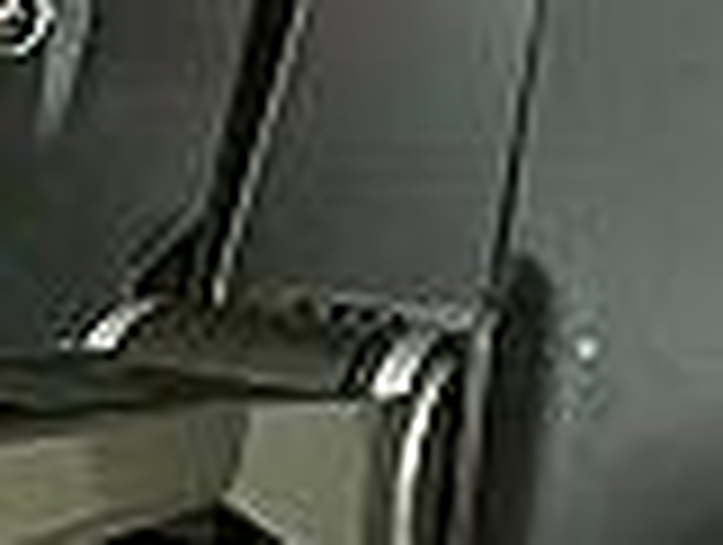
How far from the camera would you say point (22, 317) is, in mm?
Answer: 545 mm
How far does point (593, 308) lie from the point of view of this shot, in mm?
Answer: 391 mm
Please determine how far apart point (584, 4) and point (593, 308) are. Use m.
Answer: 0.169 m
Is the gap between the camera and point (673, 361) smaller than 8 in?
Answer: No
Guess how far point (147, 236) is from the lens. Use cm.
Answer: 52.0 cm
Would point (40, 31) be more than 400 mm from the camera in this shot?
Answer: Yes
